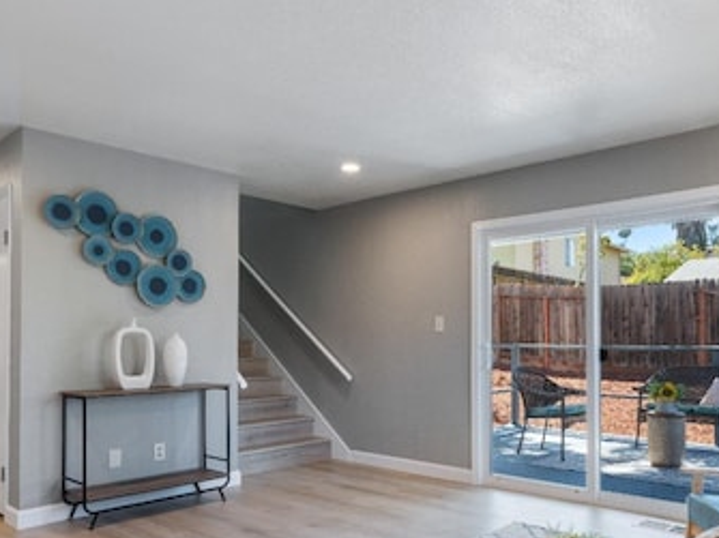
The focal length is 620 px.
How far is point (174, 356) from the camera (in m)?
4.336
